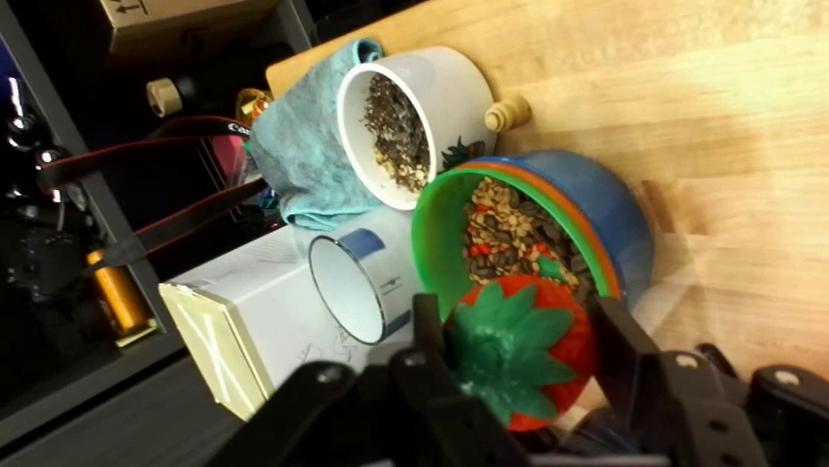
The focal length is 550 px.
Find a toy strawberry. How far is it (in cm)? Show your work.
Location: (519, 327)
Edges: (479, 287), (566, 409)
Size in the image = sqrt((566 - 479)^2 + (409 - 287)^2) = 150 px
Physical size: about 4.1 cm
Distance from the camera = focal length * physical size / size in the image = 550 * 4.1 / 150 = 15.0 cm
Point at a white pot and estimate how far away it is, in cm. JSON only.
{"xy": [439, 79], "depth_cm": 28.0}
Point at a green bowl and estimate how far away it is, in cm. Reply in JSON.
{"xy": [439, 222], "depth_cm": 29.3}
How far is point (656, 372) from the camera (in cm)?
12.4
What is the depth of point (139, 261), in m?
0.73
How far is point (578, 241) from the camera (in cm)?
21.9
